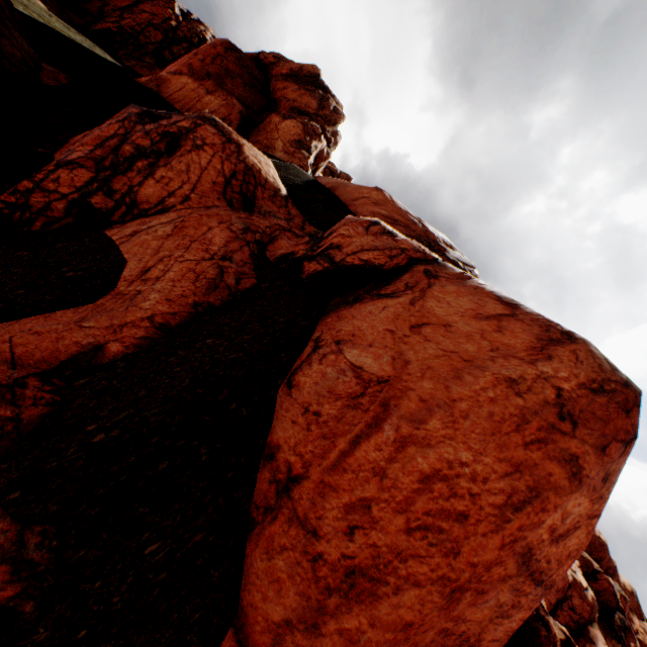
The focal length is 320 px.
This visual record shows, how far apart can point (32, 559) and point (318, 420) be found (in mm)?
2963

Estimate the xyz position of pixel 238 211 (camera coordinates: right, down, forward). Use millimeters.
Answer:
(-1754, -2293, 6641)

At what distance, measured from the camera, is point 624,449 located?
3332 mm

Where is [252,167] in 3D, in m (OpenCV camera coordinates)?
(-1.60, -3.50, 7.25)

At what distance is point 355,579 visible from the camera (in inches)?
116

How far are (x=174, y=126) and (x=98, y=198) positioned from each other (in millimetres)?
2326

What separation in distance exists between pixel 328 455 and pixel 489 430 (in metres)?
1.65

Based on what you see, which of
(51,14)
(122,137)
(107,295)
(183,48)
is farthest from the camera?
(183,48)

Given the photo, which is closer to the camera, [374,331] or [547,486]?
[547,486]

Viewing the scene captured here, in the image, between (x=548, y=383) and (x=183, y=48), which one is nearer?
(x=548, y=383)

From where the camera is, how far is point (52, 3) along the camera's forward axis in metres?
25.3

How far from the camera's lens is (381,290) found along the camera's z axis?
5355 mm

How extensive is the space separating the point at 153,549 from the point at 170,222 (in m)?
5.25

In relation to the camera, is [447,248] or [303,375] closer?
[303,375]

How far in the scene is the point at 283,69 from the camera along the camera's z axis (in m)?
20.5

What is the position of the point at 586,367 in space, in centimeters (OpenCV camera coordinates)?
(281, 47, 345)

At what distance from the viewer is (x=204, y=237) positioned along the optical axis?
19.1 ft

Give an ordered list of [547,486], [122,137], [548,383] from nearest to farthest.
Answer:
[547,486]
[548,383]
[122,137]

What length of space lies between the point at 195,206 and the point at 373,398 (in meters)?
5.32

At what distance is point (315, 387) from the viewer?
4070 mm

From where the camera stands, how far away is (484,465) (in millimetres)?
3109

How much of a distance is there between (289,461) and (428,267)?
368cm

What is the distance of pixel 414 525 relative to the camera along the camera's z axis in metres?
2.97
